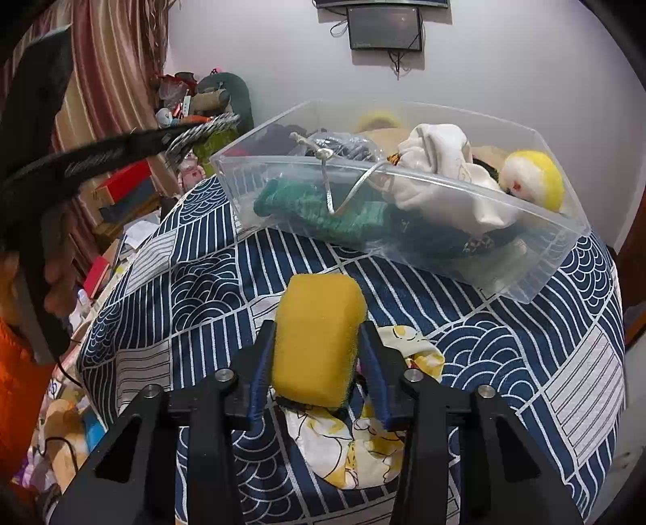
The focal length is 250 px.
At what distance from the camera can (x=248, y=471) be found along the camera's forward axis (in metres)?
0.102

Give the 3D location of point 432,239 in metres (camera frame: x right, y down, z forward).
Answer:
(0.068, -0.017, 0.135)

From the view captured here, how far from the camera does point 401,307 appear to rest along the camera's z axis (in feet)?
0.478

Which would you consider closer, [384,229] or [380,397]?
[380,397]

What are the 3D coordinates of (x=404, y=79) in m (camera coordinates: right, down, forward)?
(0.500, -1.067, 1.052)

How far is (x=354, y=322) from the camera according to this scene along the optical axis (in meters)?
0.113

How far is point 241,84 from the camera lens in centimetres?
131.4

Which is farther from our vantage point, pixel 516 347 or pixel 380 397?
pixel 516 347

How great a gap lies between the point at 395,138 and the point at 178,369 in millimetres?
299

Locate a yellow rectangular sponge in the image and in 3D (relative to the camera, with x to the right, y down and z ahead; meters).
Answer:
(317, 343), at (0.001, 0.032, 0.102)

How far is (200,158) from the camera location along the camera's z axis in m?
1.364

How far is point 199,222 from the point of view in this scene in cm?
26.4

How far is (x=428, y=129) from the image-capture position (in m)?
0.140

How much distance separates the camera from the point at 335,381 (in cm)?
9.7

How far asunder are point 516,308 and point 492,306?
19 mm

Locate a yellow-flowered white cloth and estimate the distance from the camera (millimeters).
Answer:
(343, 448), 91 millimeters

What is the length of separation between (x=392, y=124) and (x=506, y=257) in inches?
7.54

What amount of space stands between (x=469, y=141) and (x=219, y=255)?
0.268 m

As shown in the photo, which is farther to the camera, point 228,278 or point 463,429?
point 228,278
